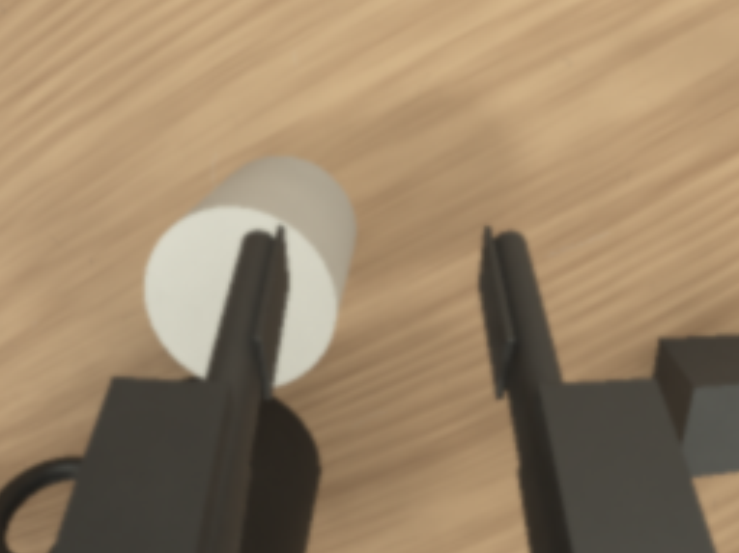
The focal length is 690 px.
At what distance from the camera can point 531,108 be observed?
21.4 centimetres

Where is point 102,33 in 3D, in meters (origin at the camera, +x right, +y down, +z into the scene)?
(-0.093, -0.081, 0.213)

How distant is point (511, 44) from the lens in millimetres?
207

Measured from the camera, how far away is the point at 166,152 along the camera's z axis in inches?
8.93

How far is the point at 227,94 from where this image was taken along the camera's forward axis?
218mm

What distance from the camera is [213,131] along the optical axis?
0.733 ft

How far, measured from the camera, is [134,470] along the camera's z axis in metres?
0.077

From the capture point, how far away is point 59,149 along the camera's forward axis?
0.229 metres

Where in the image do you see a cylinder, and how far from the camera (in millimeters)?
[213, 244], 169 millimeters

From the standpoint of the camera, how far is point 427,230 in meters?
0.231

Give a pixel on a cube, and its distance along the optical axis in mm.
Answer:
(723, 400), 207 mm
